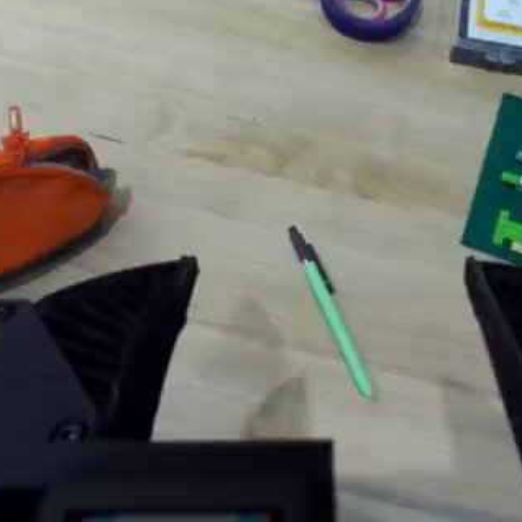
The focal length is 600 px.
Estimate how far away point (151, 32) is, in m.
0.561
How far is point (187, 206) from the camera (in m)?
0.496
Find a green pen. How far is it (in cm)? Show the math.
Location: (332, 317)
Opposite edges: (294, 226), (370, 397)
Apparent span = √((370 − 294)² + (397 − 226)²) = 187 px
Real span ≈ 14.6 cm
Depth = focal length × real span / apparent span = 600 × 14.6 / 187 = 46.8 cm
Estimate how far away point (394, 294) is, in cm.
47.9
